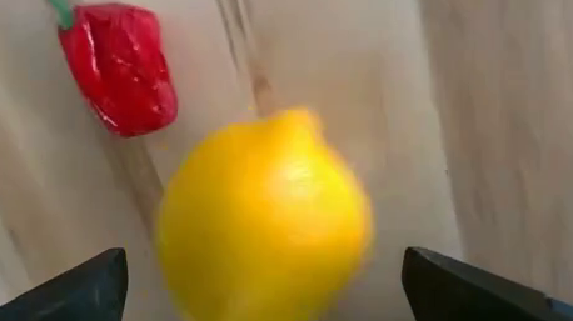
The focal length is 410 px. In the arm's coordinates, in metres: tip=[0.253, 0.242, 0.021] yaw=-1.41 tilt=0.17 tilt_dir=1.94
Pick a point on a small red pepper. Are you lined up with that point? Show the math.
Small red pepper: at (118, 65)
Spot straight below the gripper: (281, 220)
Error right in the picture ≈ -0.042 m
Error up in the picture ≈ 0.050 m
Picture right, in the arm's axes = (cos(yaw), sin(yaw)) = (cos(-1.41), sin(-1.41)) = (0.160, -0.987)
Picture up, in the arm's axes = (-sin(yaw), cos(yaw)) = (0.987, 0.160)
Move = error right · picture right + error up · picture up = -0.042 · (0.160, -0.987) + 0.050 · (0.987, 0.160) = (0.043, 0.049) m
New position = tip + move = (0.253, 0.242) + (0.043, 0.049) = (0.296, 0.291) m
Length of the move = √(0.043² + 0.049²) = 0.065 m
Lined up (within 0.02 m)? 0.065 ≥ 0.02, so no
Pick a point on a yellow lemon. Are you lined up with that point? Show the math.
Yellow lemon: at (263, 225)
Spot straight below the gripper: (281, 220)
Error right in the picture ≈ -0.003 m
Error up in the picture ≈ 0.016 m
Picture right, in the arm's axes = (cos(yaw), sin(yaw)) = (cos(-1.41), sin(-1.41)) = (0.160, -0.987)
Picture up, in the arm's axes = (-sin(yaw), cos(yaw)) = (0.987, 0.160)
Move = error right · picture right + error up · picture up = -0.003 · (0.160, -0.987) + 0.016 · (0.987, 0.160) = (0.015, 0.006) m
New position = tip + move = (0.253, 0.242) + (0.015, 0.006) = (0.268, 0.248) m
Length of the move = √(0.015² + 0.006²) = 0.016 m
Lined up (within 0.02 m)? 0.016 < 0.02, so yes
